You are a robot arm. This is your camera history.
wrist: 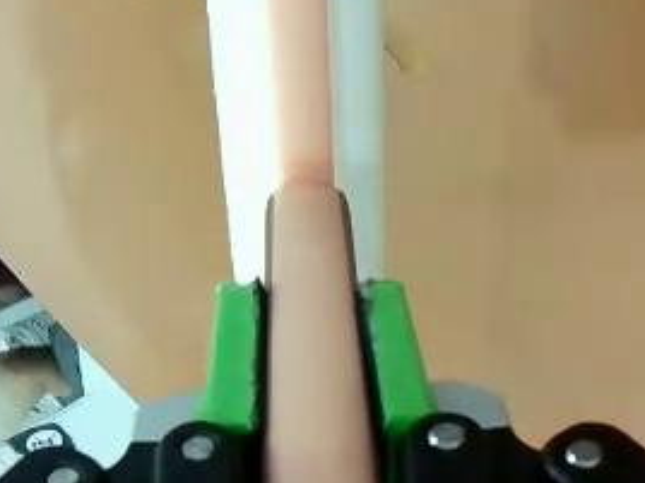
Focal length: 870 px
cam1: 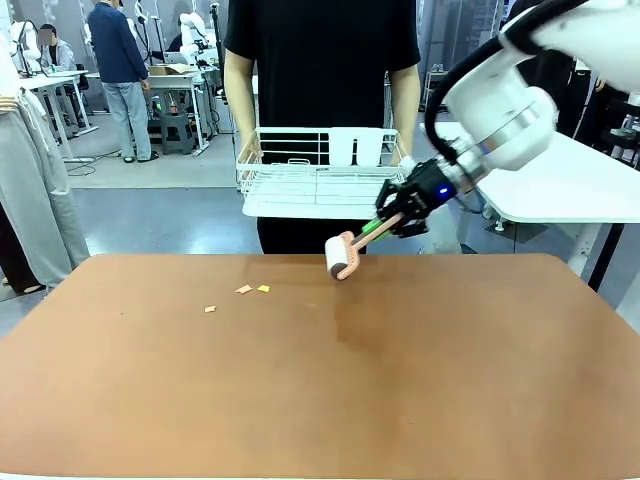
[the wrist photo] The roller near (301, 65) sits 171 millimetres from the camera.
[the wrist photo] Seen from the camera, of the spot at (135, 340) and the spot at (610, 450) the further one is the spot at (135, 340).
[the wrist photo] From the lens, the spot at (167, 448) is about 120 millimetres away.
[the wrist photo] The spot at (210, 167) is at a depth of 473 millimetres.
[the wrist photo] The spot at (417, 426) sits 122 millimetres from the camera.
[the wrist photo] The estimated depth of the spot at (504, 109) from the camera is 308 millimetres.
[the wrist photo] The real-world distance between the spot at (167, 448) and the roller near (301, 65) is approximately 84 millimetres.
